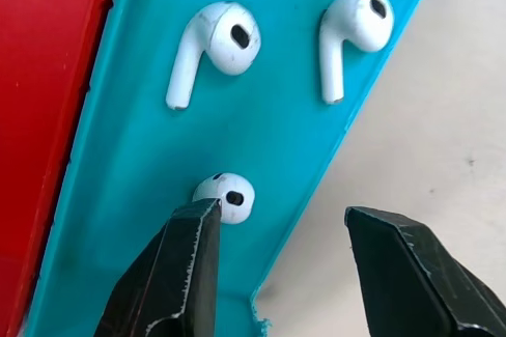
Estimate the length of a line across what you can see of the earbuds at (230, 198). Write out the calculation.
True size ≈ 1.8 cm
Endpoints: (205, 179), (250, 213)
Size in the image = √((250 - 205)² + (213 - 179)²) = 56 px
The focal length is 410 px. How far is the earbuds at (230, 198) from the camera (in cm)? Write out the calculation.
Depth = focal length · true size / size in the image = 410 · 1.8 / 56 = 13.2 cm
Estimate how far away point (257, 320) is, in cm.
15.6
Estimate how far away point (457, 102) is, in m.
0.142
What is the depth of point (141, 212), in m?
0.131
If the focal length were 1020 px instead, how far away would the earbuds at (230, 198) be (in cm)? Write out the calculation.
Depth = focal length · true size / size in the image = 1020 · 1.8 / 56 = 32.8 cm
